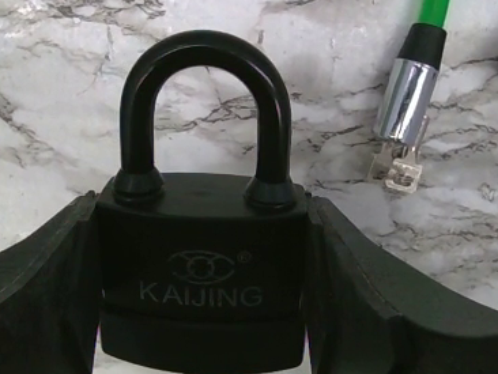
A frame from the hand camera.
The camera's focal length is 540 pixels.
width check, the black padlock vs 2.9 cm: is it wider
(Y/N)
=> Y.
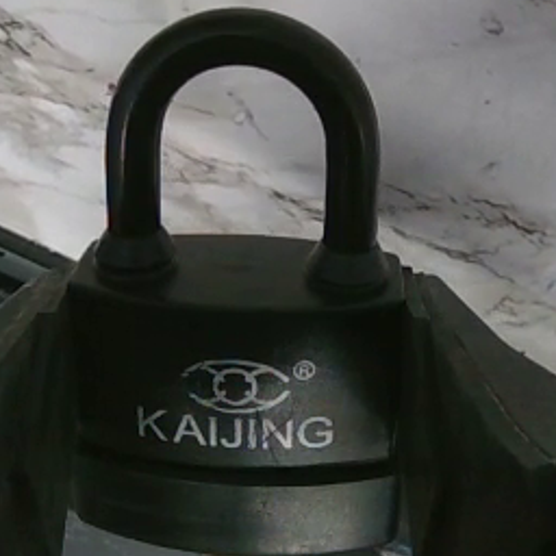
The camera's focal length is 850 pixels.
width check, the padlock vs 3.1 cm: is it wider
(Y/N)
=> Y.
